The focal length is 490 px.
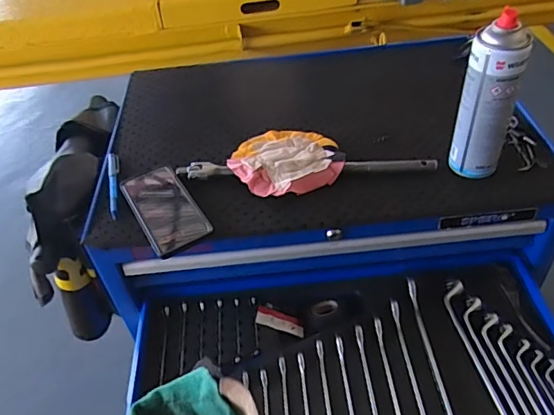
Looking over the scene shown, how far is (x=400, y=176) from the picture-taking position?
66.9 cm

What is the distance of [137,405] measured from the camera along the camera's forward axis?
24.4cm

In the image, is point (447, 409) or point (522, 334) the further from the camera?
point (522, 334)

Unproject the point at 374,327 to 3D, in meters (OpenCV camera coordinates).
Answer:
(0.135, 0.166, 0.683)

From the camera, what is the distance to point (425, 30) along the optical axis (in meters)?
1.026

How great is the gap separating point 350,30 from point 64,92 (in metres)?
1.904

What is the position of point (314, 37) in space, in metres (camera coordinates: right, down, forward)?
(0.081, -0.365, 1.064)

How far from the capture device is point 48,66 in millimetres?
1094

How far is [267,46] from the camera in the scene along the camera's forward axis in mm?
1070

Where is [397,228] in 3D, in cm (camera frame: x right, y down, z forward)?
(15.9, 2.8, 65.2)

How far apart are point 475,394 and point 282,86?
528 mm

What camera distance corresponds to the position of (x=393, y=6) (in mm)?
1006

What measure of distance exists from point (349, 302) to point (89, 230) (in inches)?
14.93

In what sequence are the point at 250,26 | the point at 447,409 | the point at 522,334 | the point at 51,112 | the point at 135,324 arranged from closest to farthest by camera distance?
the point at 447,409, the point at 522,334, the point at 135,324, the point at 250,26, the point at 51,112

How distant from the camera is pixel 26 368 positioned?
1.516 m

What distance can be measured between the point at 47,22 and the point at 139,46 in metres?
0.196

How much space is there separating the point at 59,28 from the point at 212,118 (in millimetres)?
492

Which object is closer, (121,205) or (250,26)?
(121,205)

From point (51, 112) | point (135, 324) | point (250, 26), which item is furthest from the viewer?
point (51, 112)

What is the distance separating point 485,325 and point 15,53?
1052 millimetres

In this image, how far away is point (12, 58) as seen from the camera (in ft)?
3.506

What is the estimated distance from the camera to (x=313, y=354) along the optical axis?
66.6 centimetres

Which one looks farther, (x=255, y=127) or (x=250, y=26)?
(x=250, y=26)
